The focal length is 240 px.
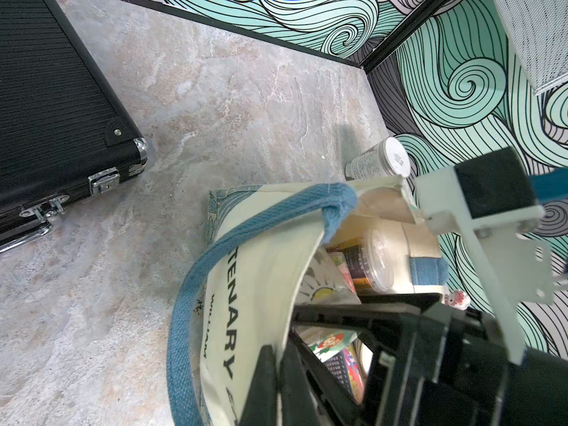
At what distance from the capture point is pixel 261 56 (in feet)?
1.618

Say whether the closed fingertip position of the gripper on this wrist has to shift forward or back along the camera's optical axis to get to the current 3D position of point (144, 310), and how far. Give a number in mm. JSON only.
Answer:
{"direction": "forward", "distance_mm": 163}

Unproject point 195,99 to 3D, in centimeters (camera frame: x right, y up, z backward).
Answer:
(-14.2, 16.8, -37.6)

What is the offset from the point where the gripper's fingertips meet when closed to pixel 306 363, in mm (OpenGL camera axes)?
(15, -23, -33)

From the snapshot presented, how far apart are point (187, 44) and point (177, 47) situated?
2.0 cm

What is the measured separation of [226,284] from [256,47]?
1.666ft

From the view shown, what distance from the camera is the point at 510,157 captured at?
11.9cm

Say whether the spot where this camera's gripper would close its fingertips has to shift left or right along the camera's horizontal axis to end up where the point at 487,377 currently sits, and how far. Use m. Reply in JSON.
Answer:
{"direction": "right", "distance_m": 0.079}

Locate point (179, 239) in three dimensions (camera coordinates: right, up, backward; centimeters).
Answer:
(-13.4, -3.3, -30.1)

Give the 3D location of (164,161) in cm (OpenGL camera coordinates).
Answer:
(-16.3, 6.5, -32.0)

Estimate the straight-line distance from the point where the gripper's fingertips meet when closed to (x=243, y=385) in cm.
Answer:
2.0

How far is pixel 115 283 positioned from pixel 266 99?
1.253ft

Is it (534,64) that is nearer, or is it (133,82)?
(133,82)

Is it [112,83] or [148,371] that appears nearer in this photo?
[148,371]

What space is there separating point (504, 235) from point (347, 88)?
62.4 centimetres

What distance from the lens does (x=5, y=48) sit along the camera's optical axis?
203 millimetres

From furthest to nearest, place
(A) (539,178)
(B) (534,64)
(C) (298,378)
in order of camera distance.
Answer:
(B) (534,64)
(A) (539,178)
(C) (298,378)

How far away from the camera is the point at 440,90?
2.139ft

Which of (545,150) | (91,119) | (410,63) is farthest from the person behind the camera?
(410,63)

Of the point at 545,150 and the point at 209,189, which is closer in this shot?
the point at 209,189

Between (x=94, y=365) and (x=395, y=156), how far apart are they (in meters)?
0.539

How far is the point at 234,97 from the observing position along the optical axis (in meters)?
0.423

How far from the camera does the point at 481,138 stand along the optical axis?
61.2 cm

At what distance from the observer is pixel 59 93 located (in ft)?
0.713

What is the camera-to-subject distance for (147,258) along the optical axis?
273 millimetres

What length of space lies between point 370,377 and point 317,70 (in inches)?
24.81

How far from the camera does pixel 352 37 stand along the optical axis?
639 millimetres
